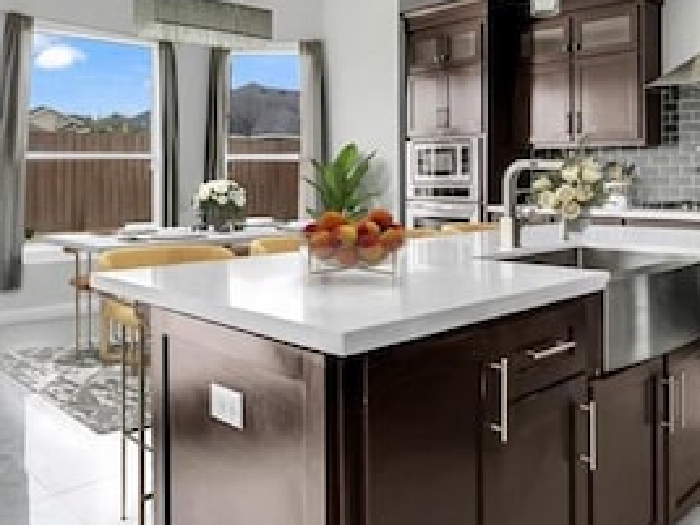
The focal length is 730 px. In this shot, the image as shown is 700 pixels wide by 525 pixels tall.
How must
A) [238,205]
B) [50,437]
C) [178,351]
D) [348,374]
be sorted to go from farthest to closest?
[238,205] → [50,437] → [178,351] → [348,374]

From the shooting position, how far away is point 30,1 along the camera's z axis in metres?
5.73

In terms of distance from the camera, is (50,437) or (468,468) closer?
(468,468)

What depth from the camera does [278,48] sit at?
22.9ft

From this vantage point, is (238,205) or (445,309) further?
(238,205)

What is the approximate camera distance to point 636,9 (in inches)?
194

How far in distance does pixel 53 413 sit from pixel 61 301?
2667 millimetres

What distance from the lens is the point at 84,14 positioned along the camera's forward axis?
6033mm

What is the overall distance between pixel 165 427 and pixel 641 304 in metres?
1.33

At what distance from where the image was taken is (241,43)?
15.8ft

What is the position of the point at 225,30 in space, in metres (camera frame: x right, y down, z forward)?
(-0.79, -1.51, 4.54)

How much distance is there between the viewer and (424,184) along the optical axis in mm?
6227

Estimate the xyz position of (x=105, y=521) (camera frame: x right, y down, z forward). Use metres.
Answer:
(-0.83, 0.86, 2.64)

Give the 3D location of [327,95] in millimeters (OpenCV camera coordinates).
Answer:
(-209, -1667, 6988)

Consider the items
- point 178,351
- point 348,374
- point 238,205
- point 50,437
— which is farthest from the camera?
point 238,205

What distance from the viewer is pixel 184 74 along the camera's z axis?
6528mm

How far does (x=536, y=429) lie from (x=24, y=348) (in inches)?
165

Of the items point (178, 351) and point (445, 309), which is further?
point (178, 351)

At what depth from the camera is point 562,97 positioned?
5421 millimetres

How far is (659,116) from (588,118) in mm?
491

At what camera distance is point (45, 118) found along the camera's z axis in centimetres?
606

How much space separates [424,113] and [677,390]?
4226 millimetres

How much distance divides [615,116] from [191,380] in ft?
14.3
